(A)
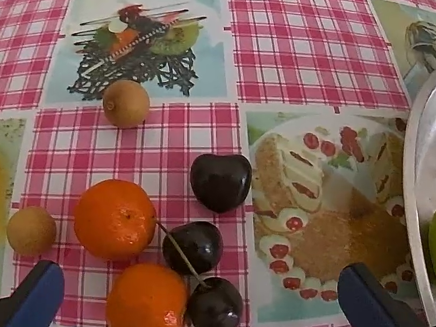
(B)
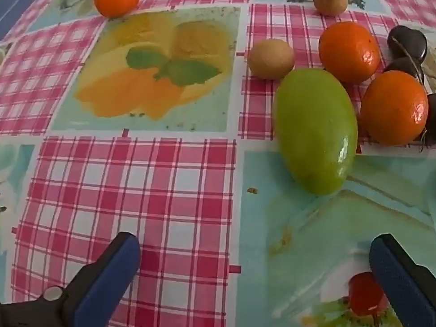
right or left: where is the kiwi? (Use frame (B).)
right

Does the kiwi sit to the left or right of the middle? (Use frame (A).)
left

